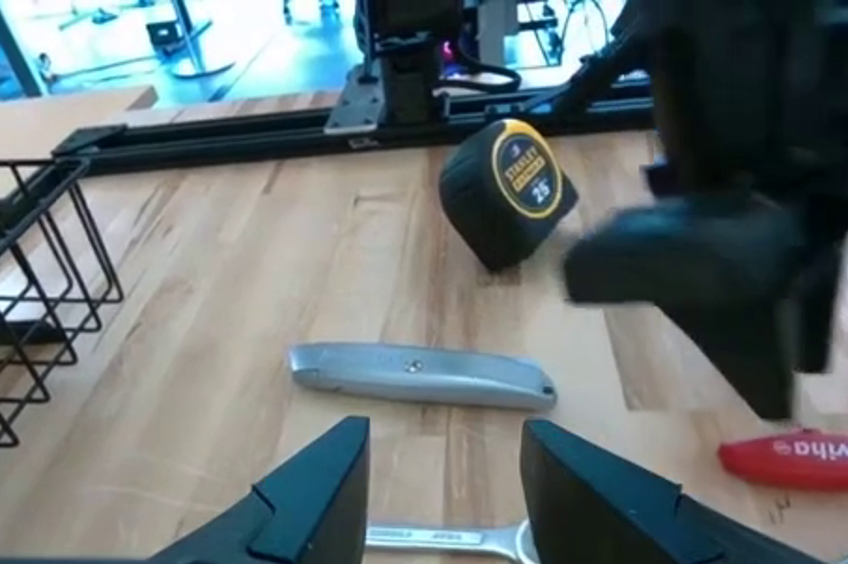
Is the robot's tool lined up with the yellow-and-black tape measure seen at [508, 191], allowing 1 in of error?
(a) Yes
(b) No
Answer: b
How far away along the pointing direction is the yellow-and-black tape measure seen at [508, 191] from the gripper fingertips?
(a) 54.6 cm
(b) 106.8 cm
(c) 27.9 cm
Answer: c
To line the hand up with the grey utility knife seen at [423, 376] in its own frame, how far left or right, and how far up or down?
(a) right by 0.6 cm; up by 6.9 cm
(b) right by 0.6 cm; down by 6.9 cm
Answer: b
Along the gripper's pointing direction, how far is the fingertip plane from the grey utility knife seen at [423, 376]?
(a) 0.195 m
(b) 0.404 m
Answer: a
